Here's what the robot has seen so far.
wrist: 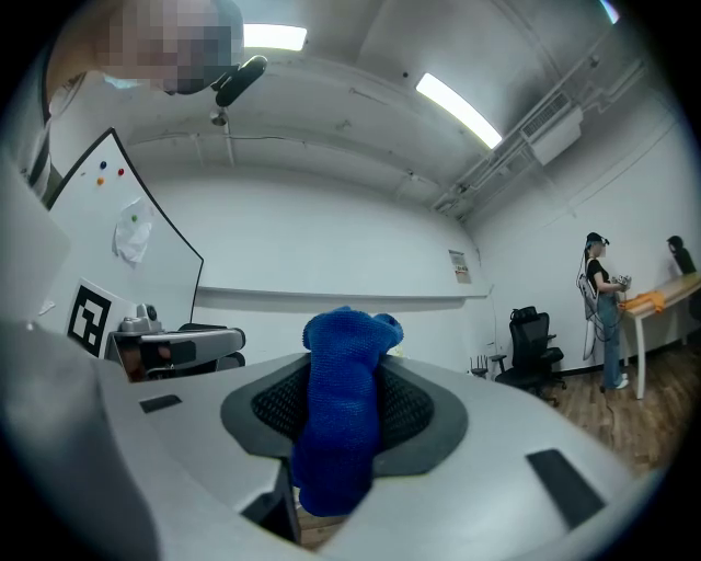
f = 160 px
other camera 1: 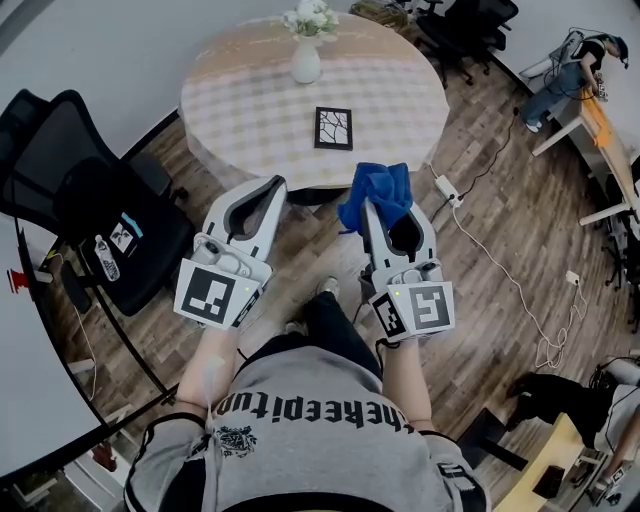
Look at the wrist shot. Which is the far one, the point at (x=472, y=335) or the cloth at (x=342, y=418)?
The point at (x=472, y=335)

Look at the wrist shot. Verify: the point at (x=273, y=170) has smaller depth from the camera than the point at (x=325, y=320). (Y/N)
N

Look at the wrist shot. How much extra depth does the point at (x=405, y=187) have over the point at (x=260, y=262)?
0.86m

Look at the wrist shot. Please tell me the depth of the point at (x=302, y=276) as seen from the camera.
1.46m

